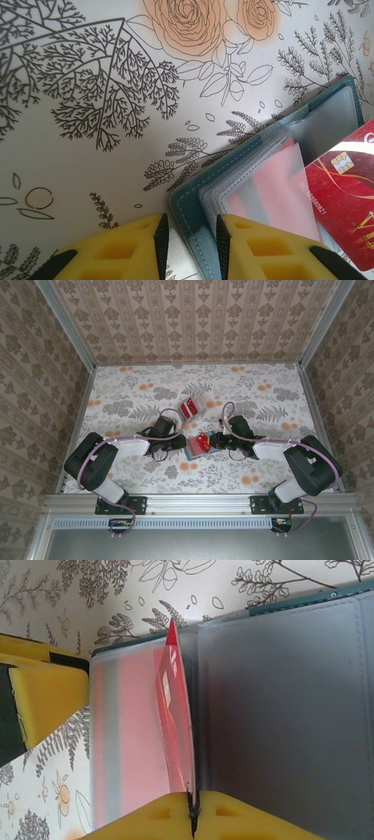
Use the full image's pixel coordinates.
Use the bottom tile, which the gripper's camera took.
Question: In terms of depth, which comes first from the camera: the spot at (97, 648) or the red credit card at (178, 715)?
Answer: The red credit card at (178, 715), by the look of it.

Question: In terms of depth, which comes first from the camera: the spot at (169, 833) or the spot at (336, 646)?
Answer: The spot at (169, 833), by the look of it.

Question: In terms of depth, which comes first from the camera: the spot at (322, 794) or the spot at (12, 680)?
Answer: The spot at (322, 794), by the look of it.

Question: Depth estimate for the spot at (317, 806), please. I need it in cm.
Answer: Maybe 11.0 cm.

